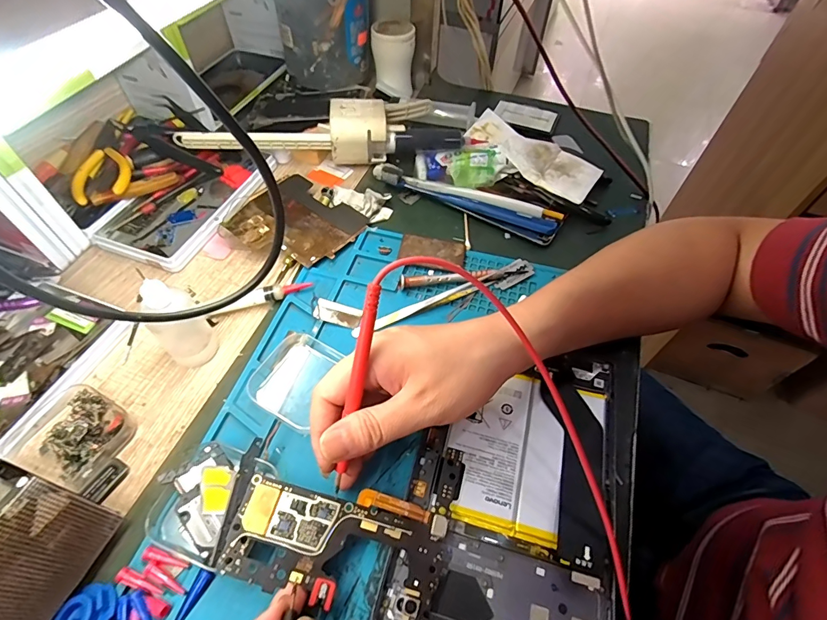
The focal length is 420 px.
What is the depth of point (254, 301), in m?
0.35
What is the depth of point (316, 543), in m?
0.24
